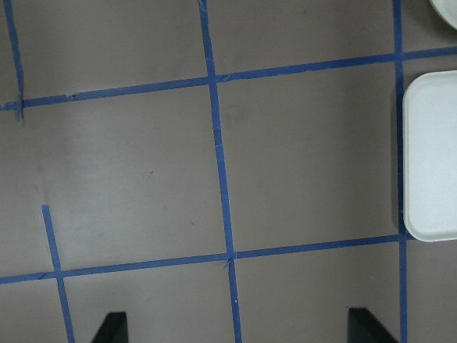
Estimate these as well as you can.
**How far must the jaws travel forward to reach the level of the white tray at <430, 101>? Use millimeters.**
328 millimeters.

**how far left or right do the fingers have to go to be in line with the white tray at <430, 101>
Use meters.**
Something like 0.275 meters to the right.

